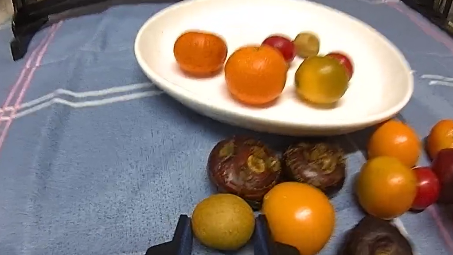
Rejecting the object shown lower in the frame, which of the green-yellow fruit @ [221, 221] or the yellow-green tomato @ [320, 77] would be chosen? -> The yellow-green tomato
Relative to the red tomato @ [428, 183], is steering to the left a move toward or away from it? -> Away from
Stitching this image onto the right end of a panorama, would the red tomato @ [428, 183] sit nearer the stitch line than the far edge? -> No
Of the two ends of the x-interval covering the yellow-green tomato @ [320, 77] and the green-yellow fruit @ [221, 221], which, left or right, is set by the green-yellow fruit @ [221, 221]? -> Left
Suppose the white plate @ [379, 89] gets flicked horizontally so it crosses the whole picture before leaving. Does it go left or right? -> Left
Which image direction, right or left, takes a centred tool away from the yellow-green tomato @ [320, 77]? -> Left
